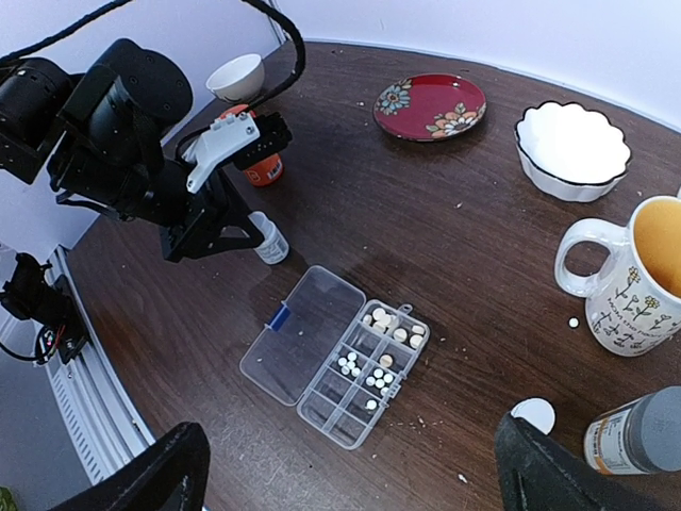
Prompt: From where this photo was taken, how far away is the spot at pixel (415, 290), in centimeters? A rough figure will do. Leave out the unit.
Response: 34

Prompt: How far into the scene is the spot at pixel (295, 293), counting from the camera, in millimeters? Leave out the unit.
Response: 380

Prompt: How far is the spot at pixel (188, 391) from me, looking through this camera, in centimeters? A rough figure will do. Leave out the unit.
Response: 35

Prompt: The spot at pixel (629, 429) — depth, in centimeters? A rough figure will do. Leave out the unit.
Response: 15

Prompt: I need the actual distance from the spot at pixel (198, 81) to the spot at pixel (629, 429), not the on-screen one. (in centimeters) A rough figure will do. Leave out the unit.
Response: 89

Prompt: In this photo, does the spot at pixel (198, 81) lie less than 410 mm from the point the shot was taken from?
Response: No

